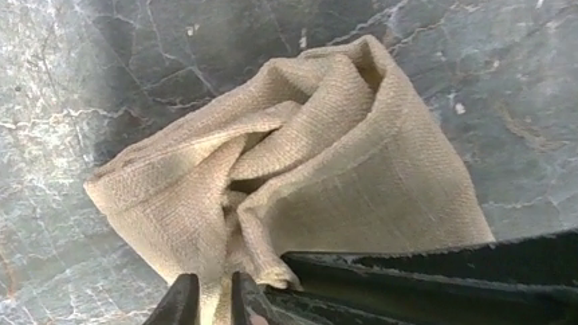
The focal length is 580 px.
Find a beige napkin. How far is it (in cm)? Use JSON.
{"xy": [313, 164], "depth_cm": 14.2}
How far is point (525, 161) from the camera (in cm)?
18.4
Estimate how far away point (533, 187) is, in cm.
18.9
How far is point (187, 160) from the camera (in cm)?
14.6
